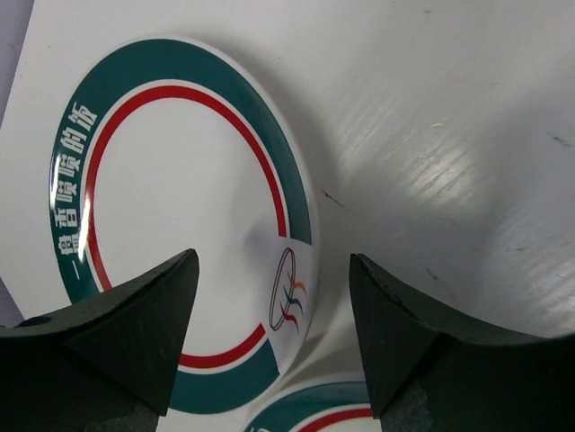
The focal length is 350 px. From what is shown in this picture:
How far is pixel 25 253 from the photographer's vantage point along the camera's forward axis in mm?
309

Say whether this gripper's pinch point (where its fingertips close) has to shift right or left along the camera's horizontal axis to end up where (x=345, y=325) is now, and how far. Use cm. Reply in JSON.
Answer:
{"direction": "right", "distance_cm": 3.2}

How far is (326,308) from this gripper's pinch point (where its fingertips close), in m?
0.036

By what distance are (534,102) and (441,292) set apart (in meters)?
0.073

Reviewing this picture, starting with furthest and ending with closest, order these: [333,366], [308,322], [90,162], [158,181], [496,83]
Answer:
[90,162] > [158,181] > [333,366] > [308,322] > [496,83]

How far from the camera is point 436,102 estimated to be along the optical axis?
12.6 centimetres

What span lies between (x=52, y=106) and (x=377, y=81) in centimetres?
23.7

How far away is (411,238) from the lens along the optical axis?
138mm

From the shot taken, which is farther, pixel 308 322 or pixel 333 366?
pixel 333 366

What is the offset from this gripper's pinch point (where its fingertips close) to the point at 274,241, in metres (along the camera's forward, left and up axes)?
(0.017, 0.000, 0.007)

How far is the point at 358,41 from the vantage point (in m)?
0.137

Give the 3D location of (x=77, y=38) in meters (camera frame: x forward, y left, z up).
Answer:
(0.226, 0.136, 0.117)

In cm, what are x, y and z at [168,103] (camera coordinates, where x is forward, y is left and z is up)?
(18.6, 6.3, 6.1)

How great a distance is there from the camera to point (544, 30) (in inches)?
4.26

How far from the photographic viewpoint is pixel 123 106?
0.657 ft

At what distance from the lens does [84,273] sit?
0.777ft

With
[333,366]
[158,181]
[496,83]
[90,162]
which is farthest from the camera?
[90,162]

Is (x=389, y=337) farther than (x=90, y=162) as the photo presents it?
No

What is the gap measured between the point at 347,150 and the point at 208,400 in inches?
5.82

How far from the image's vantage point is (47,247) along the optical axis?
28.5cm

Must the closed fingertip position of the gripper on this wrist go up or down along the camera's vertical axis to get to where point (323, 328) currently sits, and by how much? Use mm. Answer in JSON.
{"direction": "down", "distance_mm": 33}

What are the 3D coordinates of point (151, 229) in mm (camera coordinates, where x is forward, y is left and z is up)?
(212, 81, -7)

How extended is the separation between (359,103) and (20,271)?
13.44 inches

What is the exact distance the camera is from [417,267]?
0.138 m

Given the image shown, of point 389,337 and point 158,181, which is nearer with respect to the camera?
point 389,337

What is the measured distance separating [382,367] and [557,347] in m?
0.067

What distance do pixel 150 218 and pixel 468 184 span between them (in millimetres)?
171
